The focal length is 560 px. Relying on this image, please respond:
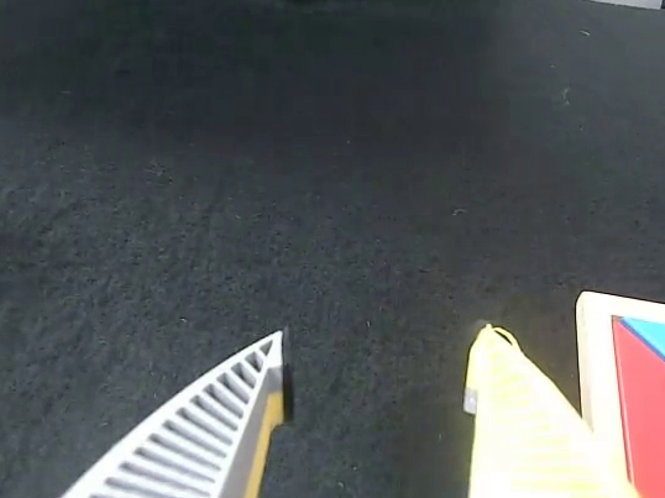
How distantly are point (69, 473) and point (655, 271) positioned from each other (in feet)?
0.776

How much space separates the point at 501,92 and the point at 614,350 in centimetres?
16.1

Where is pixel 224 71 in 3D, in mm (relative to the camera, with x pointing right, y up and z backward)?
(-64, 106, -333)

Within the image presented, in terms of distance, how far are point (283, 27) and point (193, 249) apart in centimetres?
18.5

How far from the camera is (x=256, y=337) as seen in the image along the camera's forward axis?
0.219 metres

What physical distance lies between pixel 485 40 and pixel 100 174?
0.236 meters

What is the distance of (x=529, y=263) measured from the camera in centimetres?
24.0

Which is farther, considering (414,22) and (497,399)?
(414,22)

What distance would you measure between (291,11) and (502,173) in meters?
0.192

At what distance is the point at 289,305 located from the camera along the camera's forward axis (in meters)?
0.228

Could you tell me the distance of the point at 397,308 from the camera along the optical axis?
227mm

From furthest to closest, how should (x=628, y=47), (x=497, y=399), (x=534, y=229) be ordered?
(x=628, y=47), (x=534, y=229), (x=497, y=399)

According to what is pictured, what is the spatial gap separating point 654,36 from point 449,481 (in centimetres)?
29.9

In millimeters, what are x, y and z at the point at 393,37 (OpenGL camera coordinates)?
(38, 131, -349)

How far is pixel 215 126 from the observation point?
0.984ft

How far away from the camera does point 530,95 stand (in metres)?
0.309

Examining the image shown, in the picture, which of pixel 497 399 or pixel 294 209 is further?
pixel 294 209

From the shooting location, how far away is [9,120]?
30.5 centimetres

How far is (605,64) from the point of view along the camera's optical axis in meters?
0.325

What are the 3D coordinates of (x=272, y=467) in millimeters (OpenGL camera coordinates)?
(-20, -73, -188)

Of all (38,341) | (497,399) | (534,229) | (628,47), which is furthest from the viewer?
(628,47)

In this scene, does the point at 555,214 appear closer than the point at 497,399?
No

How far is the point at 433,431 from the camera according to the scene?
0.642 feet
